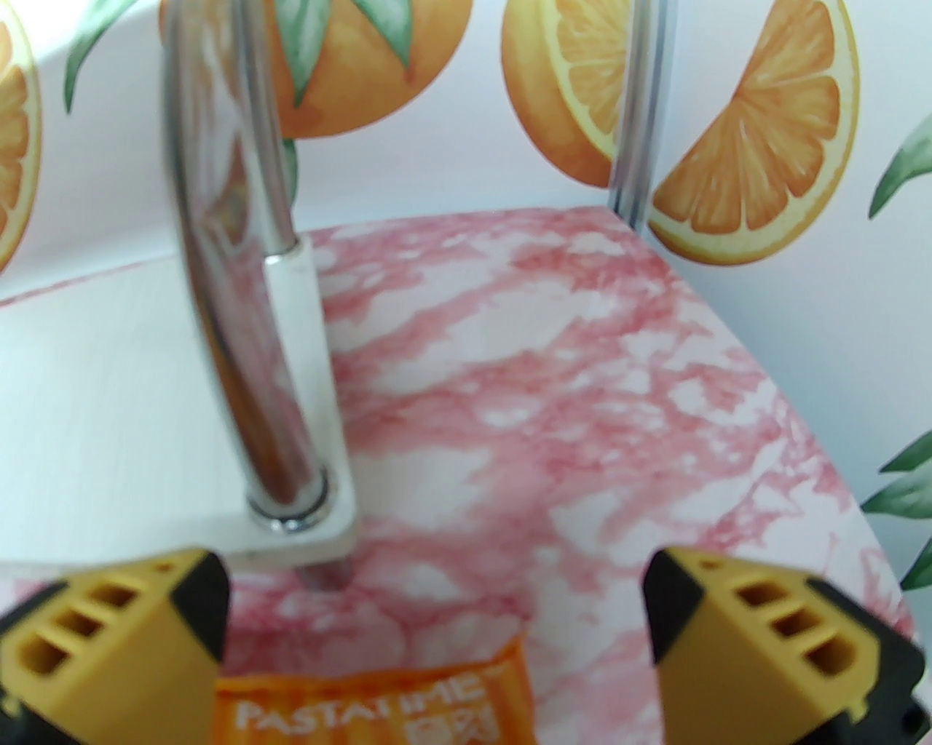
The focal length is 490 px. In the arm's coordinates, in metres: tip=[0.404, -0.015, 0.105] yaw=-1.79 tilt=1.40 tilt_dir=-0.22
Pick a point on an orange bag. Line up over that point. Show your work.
Orange bag: pixel (480, 702)
Where the gripper would land: (441, 689)
Offset right in the picture ≈ 0.015 m
Offset up in the picture ≈ -0.006 m
Picture right, in the arm's axes = (cos(yaw), sin(yaw)) = (cos(-1.79), sin(-1.79)) = (-0.217, -0.976)
Picture up, in the arm's axes = (-sin(yaw), cos(yaw)) = (0.976, -0.217)
Move = offset right * picture right + offset up * picture up = 0.015 * (-0.217, -0.976) + (-0.006) * (0.976, -0.217) = (-0.009, -0.013) m
Target = tip + move = (0.404, -0.015) + (-0.009, -0.013) = (0.395, -0.028) m
Distance to move = sqrt((-0.009)^2 + (-0.013)^2) = 0.016 m
Lined up to begin with (within 0.02 m)? 0.016 < 0.02, so yes
